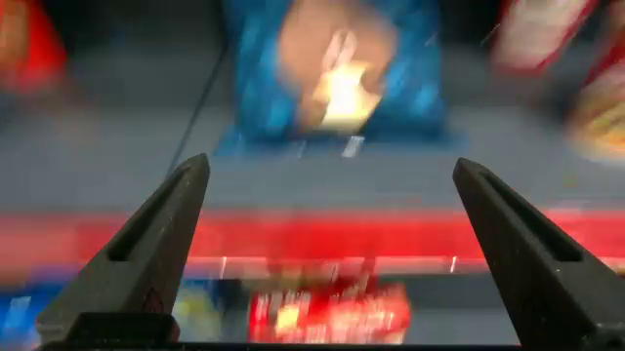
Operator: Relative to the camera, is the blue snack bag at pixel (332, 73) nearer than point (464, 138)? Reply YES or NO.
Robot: YES
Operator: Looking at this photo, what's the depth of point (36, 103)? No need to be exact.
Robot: Roughly 34 centimetres
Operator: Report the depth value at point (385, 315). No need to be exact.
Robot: Roughly 47 centimetres
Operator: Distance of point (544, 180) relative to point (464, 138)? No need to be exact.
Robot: Roughly 7 centimetres
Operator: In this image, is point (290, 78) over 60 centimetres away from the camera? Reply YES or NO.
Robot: NO
